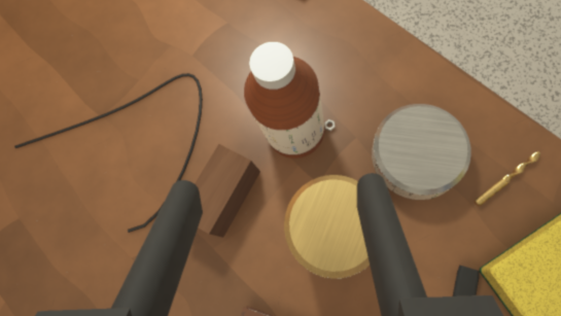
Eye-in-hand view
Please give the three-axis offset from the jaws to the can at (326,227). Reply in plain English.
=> The three-part move needed to put the fingertips on the can at (326,227) is 26 millimeters to the right, 83 millimeters down and 84 millimeters forward.
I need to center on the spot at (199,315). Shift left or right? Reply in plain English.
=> Compared with the jaws, the spot at (199,315) is off to the left.
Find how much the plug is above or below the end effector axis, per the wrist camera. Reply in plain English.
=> In the gripper frame, the vertical correction needed to align with the plug is 179 millimeters down.
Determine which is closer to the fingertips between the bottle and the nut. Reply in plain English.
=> From the fingertips, the nearer of the bottle and the nut is the bottle.
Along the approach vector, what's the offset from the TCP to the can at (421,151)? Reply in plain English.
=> In the pointing direction, the distance still to close between the jaws and the can at (421,151) is 190 millimeters.
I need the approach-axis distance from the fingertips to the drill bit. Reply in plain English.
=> Only counting the approach direction, the drill bit is forward of the fingertip plane by 189 millimeters.
